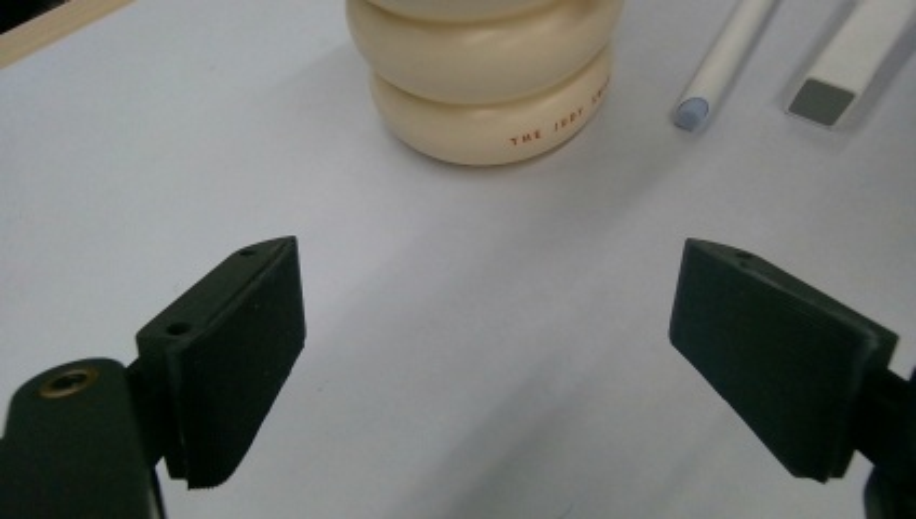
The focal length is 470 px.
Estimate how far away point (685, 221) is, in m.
0.174
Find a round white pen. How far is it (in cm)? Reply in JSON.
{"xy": [720, 65], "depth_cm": 19.7}
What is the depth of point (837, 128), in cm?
18.7
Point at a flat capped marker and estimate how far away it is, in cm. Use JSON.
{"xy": [854, 65], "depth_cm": 17.5}
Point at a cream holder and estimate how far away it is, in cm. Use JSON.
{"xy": [491, 81], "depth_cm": 15.3}
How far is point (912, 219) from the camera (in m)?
0.163
